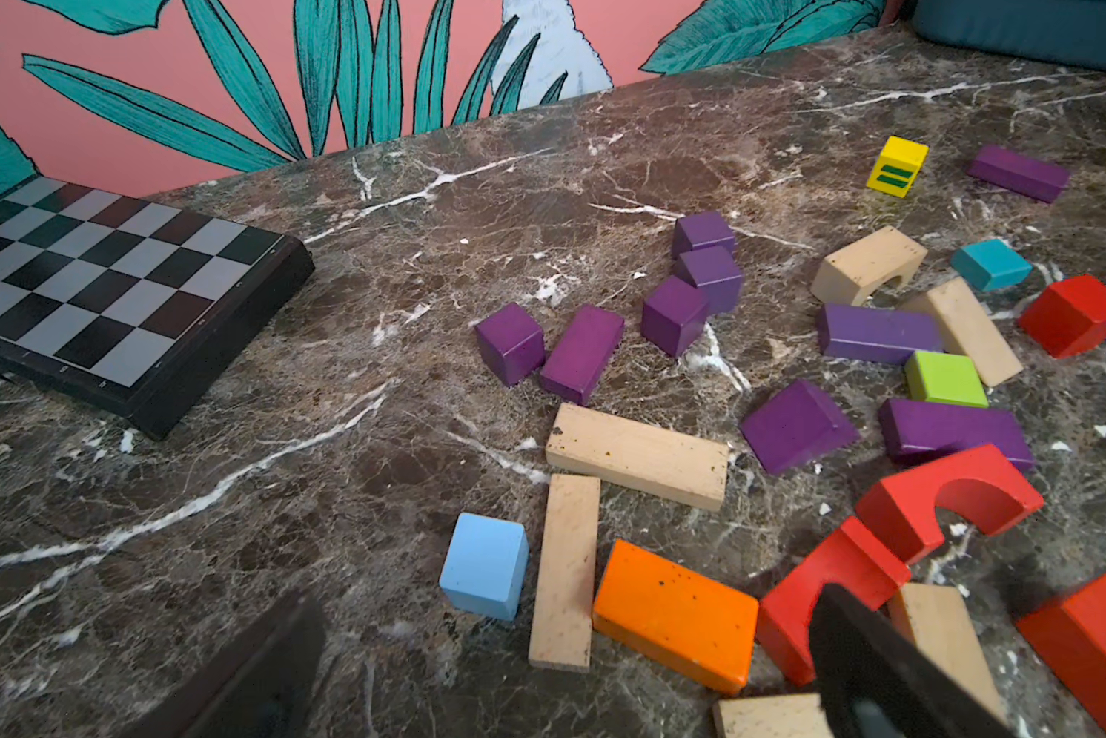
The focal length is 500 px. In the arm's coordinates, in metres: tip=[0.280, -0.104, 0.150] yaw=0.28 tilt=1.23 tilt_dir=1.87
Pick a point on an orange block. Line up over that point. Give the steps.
Orange block: pixel (667, 611)
Going straight down, the gripper lands at: (581, 723)
Error right in the picture: about 0.035 m
Error up in the picture: about 0.030 m
Picture right, in the arm's axes = (cos(yaw), sin(yaw)) = (cos(0.28), sin(0.28)) = (0.961, 0.276)
Picture up, in the arm's axes = (-sin(yaw), cos(yaw)) = (-0.276, 0.961)
Move = error right * picture right + error up * picture up = 0.035 * (0.961, 0.276) + 0.030 * (-0.276, 0.961) = (0.025, 0.038) m
Goal = tip + move = (0.280, -0.104) + (0.025, 0.038) = (0.305, -0.066) m
Distance to move = sqrt(0.025^2 + 0.038^2) = 0.045 m
Lined up before moving (within 0.02 m)? 0.045 >= 0.02, so no
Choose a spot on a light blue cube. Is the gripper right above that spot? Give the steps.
Light blue cube: pixel (484, 568)
Going straight down, the gripper lands at: (581, 723)
Error right in the picture: about -0.037 m
Error up in the picture: about 0.045 m
Picture right, in the arm's axes = (cos(yaw), sin(yaw)) = (cos(0.28), sin(0.28)) = (0.961, 0.276)
Picture up, in the arm's axes = (-sin(yaw), cos(yaw)) = (-0.276, 0.961)
Move = error right * picture right + error up * picture up = -0.037 * (0.961, 0.276) + 0.045 * (-0.276, 0.961) = (-0.048, 0.033) m
Goal = tip + move = (0.280, -0.104) + (-0.048, 0.033) = (0.232, -0.071) m
Distance to move = sqrt((-0.048)^2 + 0.033^2) = 0.058 m
Lined up (within 0.02 m)? 0.058 >= 0.02, so no
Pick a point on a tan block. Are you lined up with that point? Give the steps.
Tan block: pixel (884, 256)
Going straight down, the gripper lands at: (581, 723)
Error right in the picture: about 0.196 m
Error up in the picture: about 0.214 m
Picture right, in the arm's axes = (cos(yaw), sin(yaw)) = (cos(0.28), sin(0.28)) = (0.961, 0.276)
Picture up, in the arm's axes = (-sin(yaw), cos(yaw)) = (-0.276, 0.961)
Move = error right * picture right + error up * picture up = 0.196 * (0.961, 0.276) + 0.214 * (-0.276, 0.961) = (0.129, 0.260) m
Goal = tip + move = (0.280, -0.104) + (0.129, 0.260) = (0.409, 0.156) m
Distance to move = sqrt(0.129^2 + 0.260^2) = 0.290 m
Lined up (within 0.02 m)? 0.290 >= 0.02, so no
